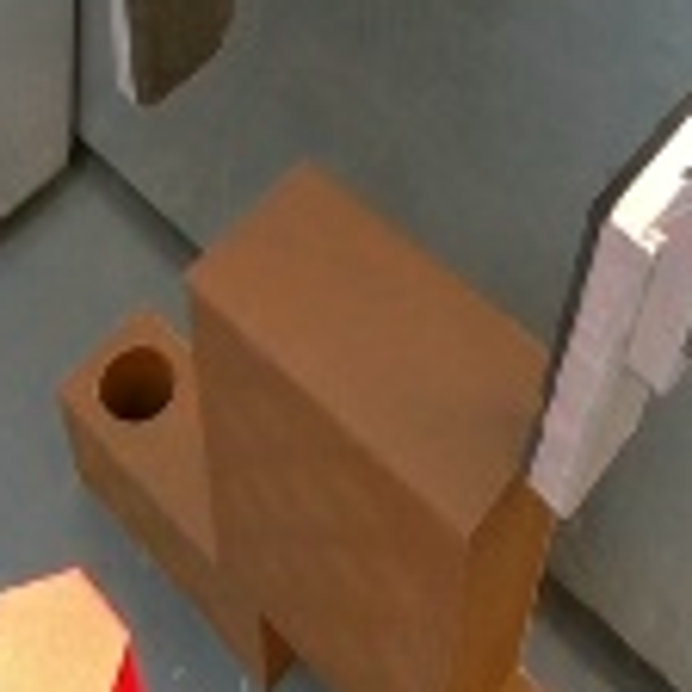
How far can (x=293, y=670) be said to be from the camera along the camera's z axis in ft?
0.777

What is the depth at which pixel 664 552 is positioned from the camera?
0.751ft

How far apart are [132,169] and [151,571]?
11.0 cm

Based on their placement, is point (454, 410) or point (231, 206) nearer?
point (454, 410)

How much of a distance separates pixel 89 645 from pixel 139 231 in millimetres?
199

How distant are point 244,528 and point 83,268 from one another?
0.136m

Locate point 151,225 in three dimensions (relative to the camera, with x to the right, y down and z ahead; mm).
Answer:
(-64, -29, 316)

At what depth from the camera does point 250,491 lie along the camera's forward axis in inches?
7.26

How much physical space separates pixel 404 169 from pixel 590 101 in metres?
0.050

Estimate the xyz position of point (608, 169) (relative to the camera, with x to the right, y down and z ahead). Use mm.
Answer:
(63, -32, 241)

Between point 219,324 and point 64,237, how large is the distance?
0.168 m

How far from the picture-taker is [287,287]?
0.530ft

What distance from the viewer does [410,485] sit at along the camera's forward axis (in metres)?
0.142

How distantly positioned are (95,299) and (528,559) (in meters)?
0.174

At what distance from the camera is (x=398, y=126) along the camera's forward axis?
0.883ft

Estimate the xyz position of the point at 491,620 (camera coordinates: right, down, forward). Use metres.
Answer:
(0.025, 0.036, 0.169)

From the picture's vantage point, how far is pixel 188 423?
0.777 feet

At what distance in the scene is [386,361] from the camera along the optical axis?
0.154m

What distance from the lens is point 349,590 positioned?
17.3cm
